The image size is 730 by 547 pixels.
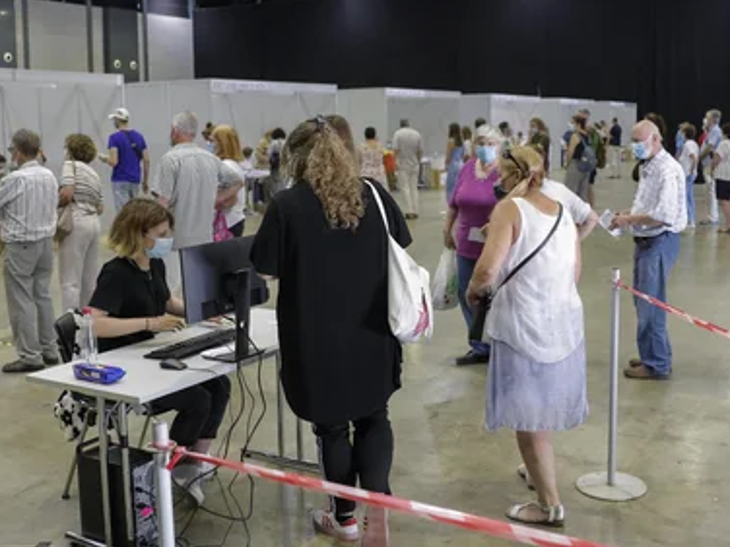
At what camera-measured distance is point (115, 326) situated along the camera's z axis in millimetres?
3088

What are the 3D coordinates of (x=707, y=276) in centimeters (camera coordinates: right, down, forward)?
(302, 3, 752)

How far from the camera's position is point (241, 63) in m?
26.2

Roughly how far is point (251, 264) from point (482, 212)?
1.83 m

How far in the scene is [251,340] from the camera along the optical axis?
3.17 metres

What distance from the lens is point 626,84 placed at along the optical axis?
22.2 m

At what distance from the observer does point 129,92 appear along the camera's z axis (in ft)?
41.7

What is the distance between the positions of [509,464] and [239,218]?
2.95m

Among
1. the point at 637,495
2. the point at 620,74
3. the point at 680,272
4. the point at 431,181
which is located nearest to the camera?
the point at 637,495

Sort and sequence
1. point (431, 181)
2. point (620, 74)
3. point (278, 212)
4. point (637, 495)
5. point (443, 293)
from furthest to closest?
1. point (620, 74)
2. point (431, 181)
3. point (443, 293)
4. point (637, 495)
5. point (278, 212)

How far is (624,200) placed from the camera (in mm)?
13994

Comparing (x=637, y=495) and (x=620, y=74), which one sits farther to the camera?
(x=620, y=74)

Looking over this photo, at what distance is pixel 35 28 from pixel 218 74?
745 centimetres

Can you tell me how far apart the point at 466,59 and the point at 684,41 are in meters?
5.81

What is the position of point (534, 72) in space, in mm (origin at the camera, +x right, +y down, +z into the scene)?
(4607, -5447, 23091)

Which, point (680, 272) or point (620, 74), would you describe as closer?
point (680, 272)

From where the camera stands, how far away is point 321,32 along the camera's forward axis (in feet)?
82.9

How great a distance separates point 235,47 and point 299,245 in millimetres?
24830

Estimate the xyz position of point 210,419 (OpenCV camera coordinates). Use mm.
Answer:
(-568, 539, 3318)

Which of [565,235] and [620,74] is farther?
[620,74]

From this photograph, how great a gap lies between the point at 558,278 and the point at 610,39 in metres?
21.0

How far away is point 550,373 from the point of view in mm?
2833

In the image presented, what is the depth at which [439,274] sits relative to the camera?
409 centimetres
